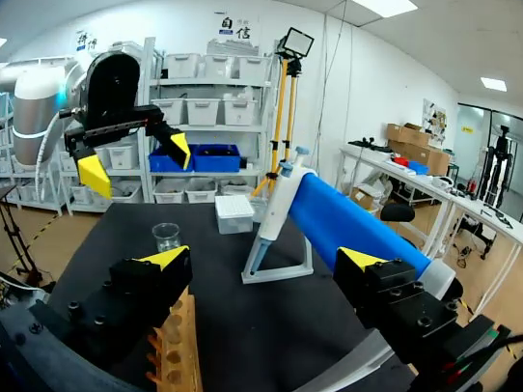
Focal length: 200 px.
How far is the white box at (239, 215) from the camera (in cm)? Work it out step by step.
True span ≈ 10.2 cm
Edges: (216, 215), (252, 215)
Span in the image = 252 − 216 = 36 px
Depth = focal length × true span / span in the image = 200 × 10.2 / 36 = 56.7 cm
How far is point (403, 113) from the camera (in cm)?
285.2
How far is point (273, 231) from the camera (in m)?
0.297
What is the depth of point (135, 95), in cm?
20.7
